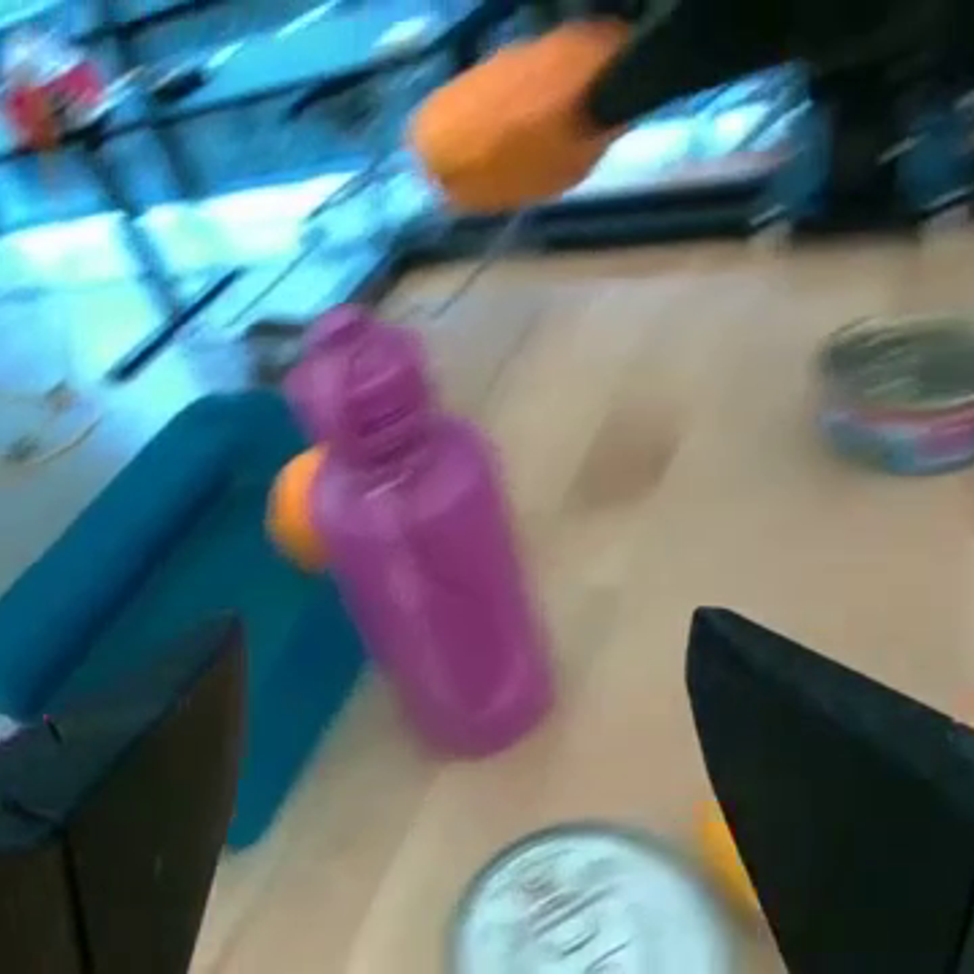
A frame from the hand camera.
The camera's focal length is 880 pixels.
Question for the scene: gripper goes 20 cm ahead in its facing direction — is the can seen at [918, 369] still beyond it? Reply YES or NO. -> YES
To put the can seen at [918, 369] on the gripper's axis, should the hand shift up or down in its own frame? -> down
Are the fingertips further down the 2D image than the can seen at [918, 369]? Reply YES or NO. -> YES
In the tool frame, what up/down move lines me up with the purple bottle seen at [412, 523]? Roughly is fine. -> down by 6 cm
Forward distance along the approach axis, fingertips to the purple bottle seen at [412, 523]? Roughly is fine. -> 18 cm
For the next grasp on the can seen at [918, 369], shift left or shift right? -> right
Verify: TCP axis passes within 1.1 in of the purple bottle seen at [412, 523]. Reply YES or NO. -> NO
